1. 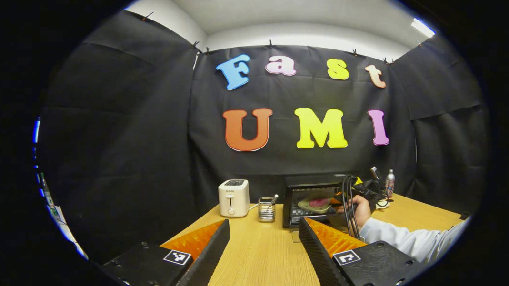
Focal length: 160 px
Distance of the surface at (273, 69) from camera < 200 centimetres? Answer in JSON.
{"answer": true}

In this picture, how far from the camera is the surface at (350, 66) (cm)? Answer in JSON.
{"answer_cm": 89.4}

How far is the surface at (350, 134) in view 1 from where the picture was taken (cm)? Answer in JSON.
{"answer_cm": 82.4}

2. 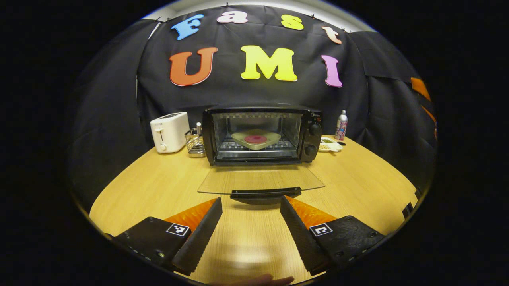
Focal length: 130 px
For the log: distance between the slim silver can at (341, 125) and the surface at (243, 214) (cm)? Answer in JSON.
{"answer_cm": 63.1}

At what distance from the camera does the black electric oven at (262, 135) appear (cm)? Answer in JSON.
{"answer_cm": 46.1}

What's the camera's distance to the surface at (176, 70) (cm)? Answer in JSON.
{"answer_cm": 51.8}

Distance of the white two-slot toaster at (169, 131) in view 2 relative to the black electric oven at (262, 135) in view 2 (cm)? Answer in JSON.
{"answer_cm": 35.6}

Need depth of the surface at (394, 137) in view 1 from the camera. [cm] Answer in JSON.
{"answer_cm": 74.5}

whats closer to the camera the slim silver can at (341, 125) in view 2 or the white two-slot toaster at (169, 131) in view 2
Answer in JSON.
{"answer": "white two-slot toaster"}

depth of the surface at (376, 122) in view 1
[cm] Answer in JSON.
{"answer_cm": 78.2}

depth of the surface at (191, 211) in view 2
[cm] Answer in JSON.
{"answer_cm": 10.0}

